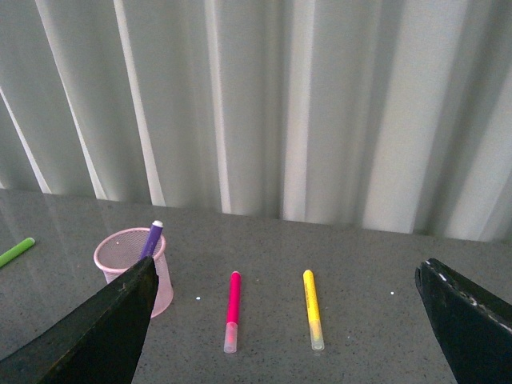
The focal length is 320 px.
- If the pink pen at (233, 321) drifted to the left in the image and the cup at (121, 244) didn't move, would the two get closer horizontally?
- yes
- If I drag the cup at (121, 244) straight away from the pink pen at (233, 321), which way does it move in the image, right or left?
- left
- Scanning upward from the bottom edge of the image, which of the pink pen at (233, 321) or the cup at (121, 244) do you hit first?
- the pink pen
